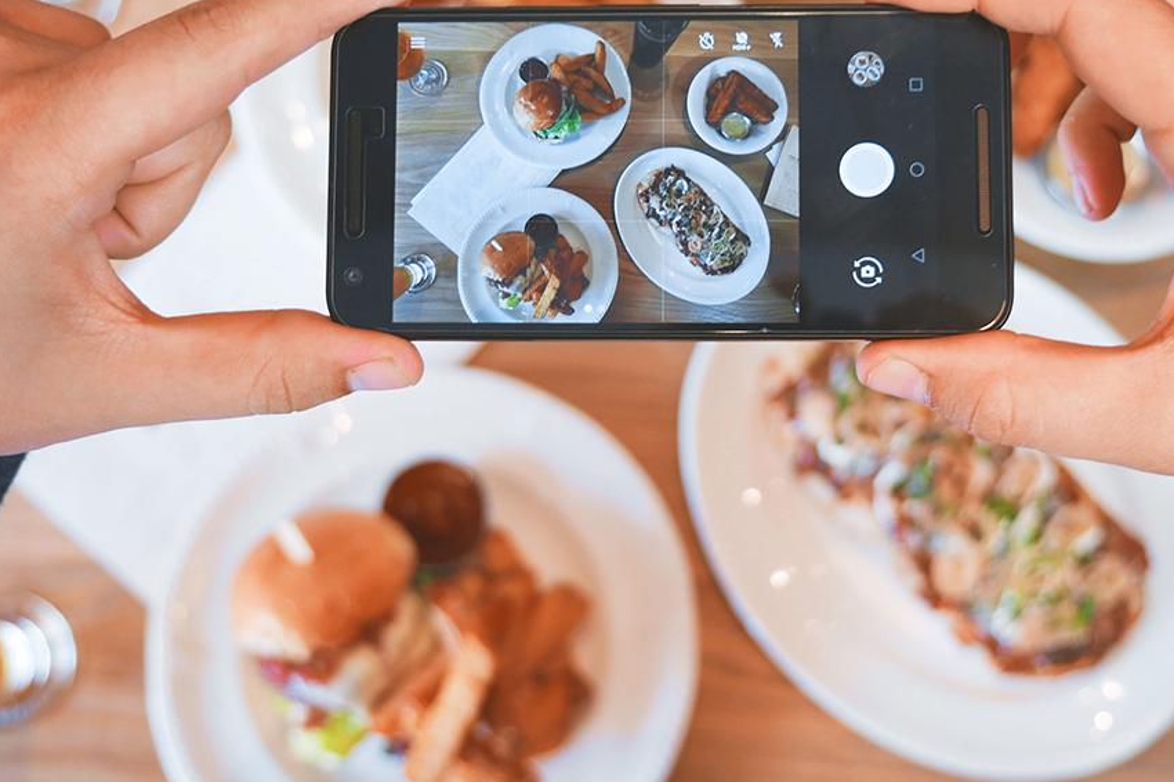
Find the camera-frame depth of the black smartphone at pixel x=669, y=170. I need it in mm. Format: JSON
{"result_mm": 270}
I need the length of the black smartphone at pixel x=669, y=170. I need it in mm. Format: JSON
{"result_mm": 146}
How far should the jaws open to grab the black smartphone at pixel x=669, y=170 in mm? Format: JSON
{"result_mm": 71}
